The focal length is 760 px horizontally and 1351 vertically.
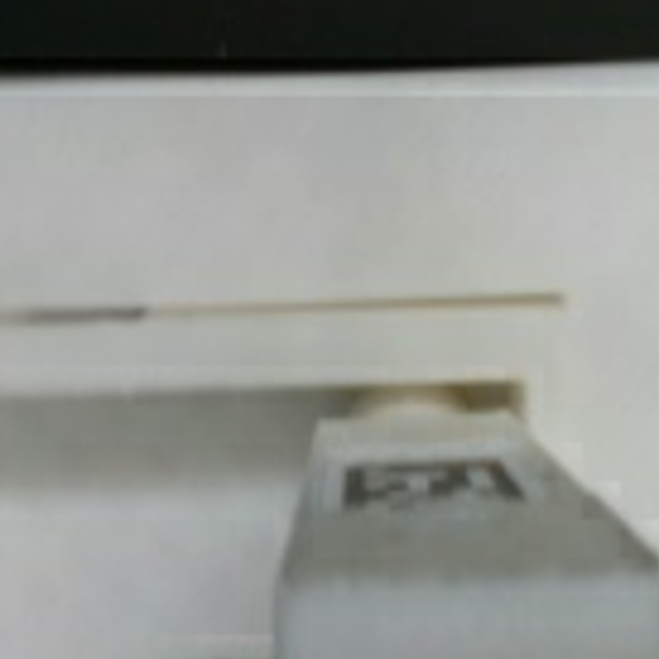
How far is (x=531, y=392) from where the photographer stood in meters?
0.117

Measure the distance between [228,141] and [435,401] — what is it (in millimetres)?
40

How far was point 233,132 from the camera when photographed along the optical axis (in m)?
0.119

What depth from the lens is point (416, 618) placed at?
61mm

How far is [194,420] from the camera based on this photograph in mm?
152

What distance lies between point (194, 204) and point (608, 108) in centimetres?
6.4

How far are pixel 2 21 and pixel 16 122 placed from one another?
0.117ft

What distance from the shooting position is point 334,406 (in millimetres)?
146

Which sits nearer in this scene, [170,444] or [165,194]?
[165,194]

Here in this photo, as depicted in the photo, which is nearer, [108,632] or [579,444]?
[579,444]

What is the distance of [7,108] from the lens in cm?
12.2

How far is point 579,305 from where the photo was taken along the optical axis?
0.379 ft

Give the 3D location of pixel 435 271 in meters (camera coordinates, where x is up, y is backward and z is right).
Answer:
(0.005, -0.117, 0.016)

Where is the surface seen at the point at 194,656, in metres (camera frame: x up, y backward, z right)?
(-0.037, -0.156, -0.027)

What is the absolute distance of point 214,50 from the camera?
0.483 ft

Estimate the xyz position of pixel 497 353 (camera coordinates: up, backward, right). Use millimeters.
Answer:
(-2, -117, 26)

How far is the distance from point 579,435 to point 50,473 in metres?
0.102

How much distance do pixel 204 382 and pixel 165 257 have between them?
0.041ft

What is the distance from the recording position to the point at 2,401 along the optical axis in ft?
0.509

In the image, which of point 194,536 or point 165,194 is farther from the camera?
point 194,536
